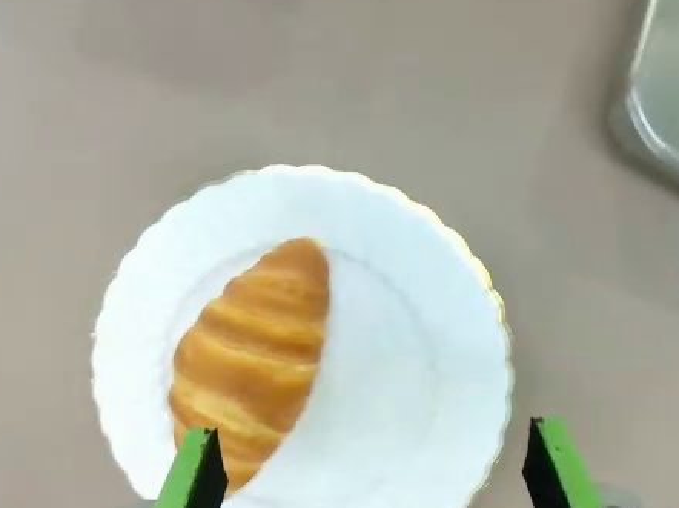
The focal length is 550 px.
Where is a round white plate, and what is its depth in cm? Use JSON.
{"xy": [395, 442], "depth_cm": 28.2}
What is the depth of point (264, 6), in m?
0.281
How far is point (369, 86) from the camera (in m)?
0.282
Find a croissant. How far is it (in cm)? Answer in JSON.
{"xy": [248, 356], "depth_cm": 26.0}
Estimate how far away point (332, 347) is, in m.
0.280
